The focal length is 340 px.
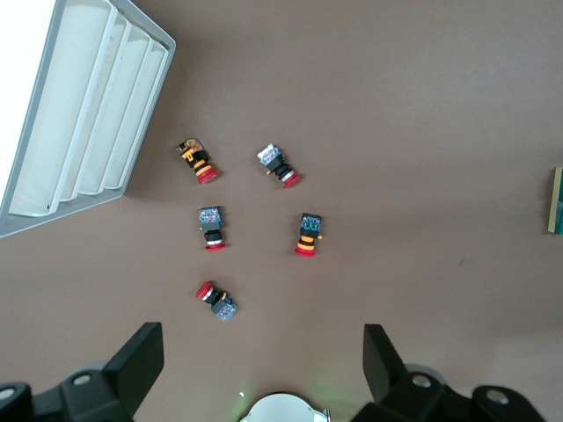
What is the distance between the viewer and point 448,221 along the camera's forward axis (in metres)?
0.635

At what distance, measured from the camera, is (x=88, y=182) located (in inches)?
19.85

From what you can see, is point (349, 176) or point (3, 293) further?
point (3, 293)

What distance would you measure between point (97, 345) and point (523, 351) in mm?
876

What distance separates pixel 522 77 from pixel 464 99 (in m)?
0.102

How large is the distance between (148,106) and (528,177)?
0.687 meters

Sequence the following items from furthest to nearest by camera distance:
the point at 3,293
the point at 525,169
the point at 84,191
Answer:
the point at 3,293 → the point at 525,169 → the point at 84,191

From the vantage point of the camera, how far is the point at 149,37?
0.492m

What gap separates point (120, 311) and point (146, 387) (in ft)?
2.029

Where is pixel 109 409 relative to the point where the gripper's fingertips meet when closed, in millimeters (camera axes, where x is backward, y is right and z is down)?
(77, -35, -12)

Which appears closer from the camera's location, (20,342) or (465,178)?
(465,178)

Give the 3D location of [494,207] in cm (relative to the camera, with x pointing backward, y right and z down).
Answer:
(-62.9, 39.1, -1.3)

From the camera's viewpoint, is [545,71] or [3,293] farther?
[3,293]

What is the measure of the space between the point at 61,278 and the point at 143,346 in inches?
25.93

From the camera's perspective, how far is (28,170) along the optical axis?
0.360 metres

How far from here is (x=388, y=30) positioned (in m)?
0.565

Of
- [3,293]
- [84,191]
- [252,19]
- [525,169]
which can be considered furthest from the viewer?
[3,293]

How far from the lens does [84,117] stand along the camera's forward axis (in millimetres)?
408

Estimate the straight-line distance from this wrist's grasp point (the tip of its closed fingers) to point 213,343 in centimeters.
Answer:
58.1

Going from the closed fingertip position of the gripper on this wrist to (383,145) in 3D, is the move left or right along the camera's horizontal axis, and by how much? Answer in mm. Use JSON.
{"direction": "right", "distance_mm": 188}

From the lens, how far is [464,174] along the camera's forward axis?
616 mm

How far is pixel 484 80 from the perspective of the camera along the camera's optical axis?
1.907 feet

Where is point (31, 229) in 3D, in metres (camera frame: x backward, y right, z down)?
(-0.641, -0.480, 0.029)

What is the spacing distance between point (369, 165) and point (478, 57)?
253 millimetres

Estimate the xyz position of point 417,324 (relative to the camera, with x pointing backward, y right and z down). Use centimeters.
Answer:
(-68.1, 26.7, 22.1)

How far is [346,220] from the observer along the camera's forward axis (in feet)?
2.084

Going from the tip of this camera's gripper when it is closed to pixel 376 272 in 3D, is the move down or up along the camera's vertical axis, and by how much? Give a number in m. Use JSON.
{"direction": "down", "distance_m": 0.050}
